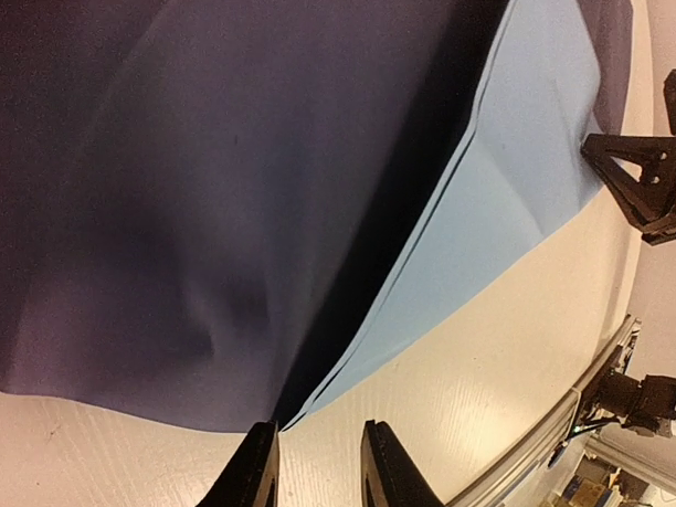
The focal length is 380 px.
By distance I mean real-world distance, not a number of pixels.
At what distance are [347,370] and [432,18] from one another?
156mm

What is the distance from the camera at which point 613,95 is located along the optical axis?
0.29 m

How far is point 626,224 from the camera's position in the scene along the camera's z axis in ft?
1.34

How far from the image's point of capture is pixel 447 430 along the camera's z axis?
0.23 meters

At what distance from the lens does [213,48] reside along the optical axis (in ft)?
0.31

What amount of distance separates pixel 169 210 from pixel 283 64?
0.187ft

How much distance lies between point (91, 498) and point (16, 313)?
0.08 m

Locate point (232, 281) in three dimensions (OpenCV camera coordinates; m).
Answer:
(-0.034, 0.009, 0.118)

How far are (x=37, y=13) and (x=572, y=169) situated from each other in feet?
1.04

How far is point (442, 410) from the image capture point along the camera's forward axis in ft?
0.71

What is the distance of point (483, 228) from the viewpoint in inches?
7.44

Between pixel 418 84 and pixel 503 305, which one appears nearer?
pixel 418 84

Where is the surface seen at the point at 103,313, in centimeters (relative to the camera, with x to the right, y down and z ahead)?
(-6.9, 1.8, 9.6)

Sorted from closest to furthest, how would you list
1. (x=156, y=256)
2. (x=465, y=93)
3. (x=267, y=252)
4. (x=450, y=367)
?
(x=156, y=256) → (x=267, y=252) → (x=465, y=93) → (x=450, y=367)

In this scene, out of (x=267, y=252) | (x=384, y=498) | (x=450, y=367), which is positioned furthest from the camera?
(x=450, y=367)

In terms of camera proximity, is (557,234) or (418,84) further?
(557,234)

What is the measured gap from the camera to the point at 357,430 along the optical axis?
175 millimetres

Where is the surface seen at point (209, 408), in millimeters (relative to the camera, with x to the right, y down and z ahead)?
(-46, 57, 124)

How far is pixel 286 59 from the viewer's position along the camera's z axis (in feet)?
0.35

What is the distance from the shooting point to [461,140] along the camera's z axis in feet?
0.52

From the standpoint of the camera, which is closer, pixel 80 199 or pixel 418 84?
pixel 80 199

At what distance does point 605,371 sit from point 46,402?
64.4 centimetres

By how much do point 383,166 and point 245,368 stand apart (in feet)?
0.30
